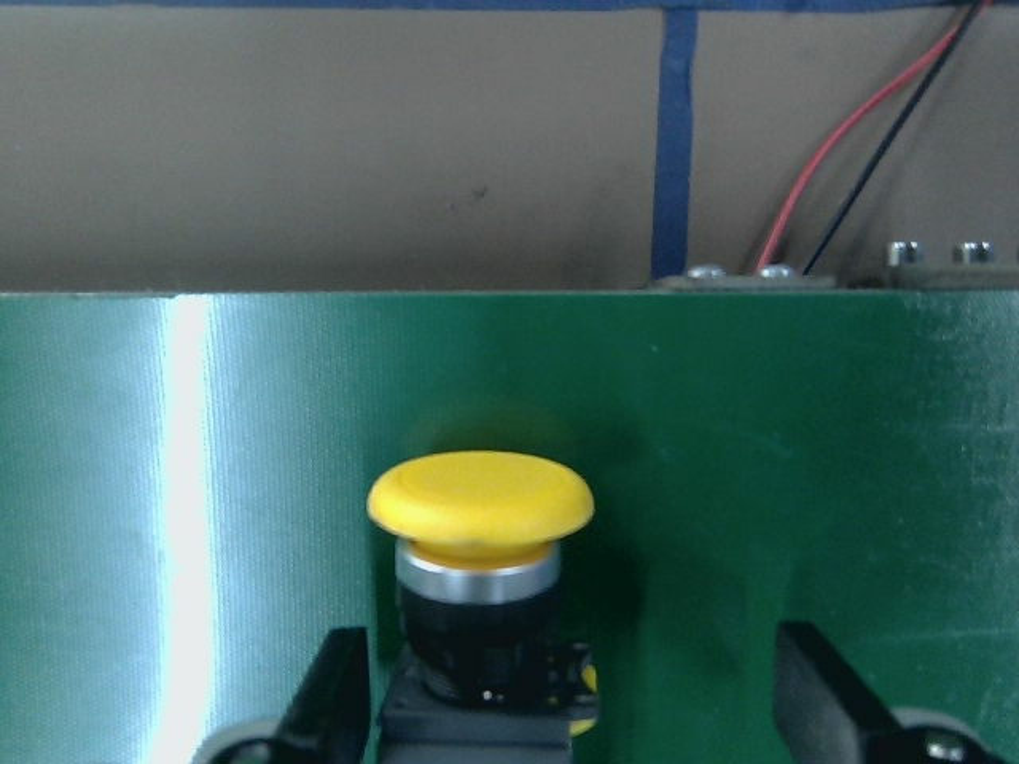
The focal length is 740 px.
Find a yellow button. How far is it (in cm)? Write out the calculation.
Position in the image: (465, 505)
Edge pixels: (368, 506), (593, 506)
Size in the image = 593 − 368 = 225 px
True size ≈ 4.0 cm
Depth = focal length × true size ÷ size in the image = 740 × 4.0 ÷ 225 = 13.2 cm
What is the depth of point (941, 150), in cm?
21.5
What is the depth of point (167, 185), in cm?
21.8
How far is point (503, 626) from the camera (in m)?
0.13
